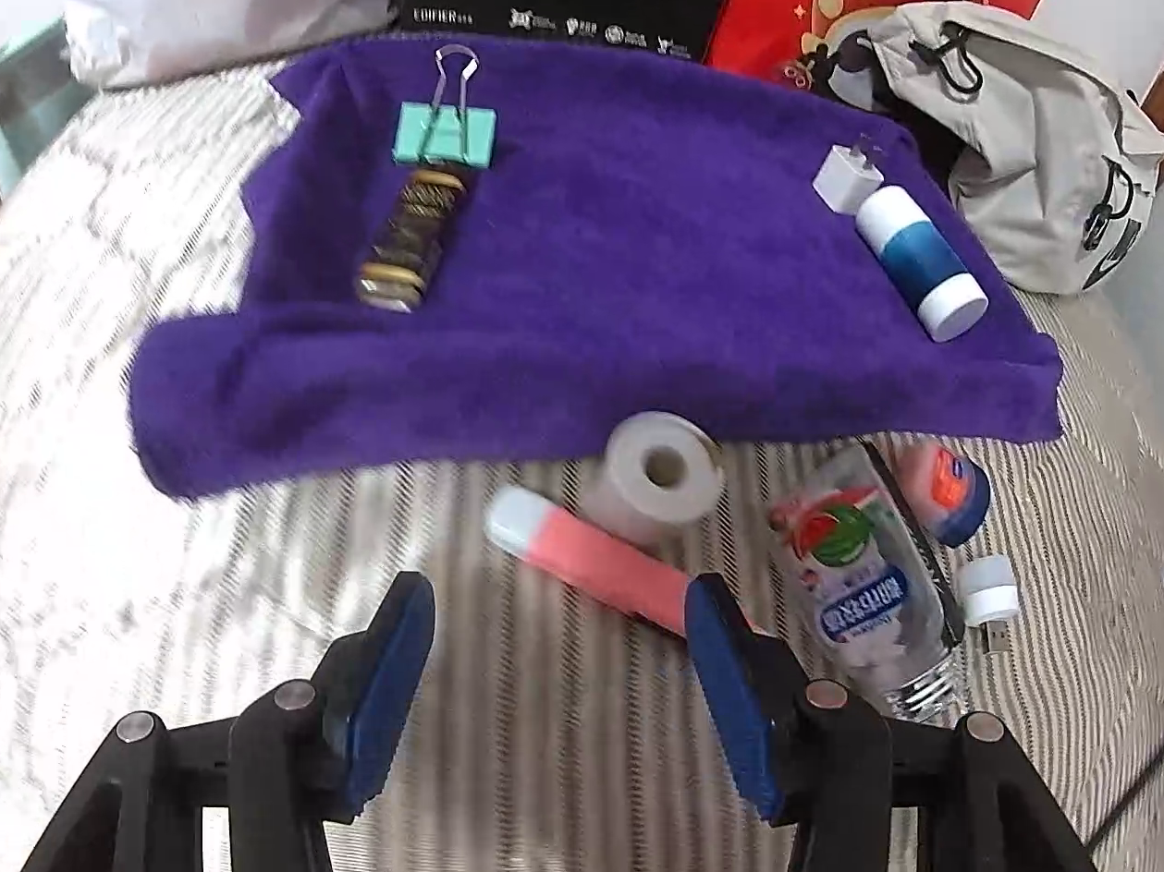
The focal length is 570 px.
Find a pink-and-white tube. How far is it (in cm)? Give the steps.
Position in the image: (583, 560)
Edge pixels: (576, 590), (606, 532)
Size in pixels = sqrt((606 - 576)**2 + (590 - 532)**2) = 65 px
Actual size ~ 1.7 cm
Depth = focal length * actual size / size in pixels = 570 * 1.7 / 65 = 14.9 cm
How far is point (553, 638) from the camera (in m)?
0.141
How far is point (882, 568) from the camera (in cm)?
13.1
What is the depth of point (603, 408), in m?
0.152
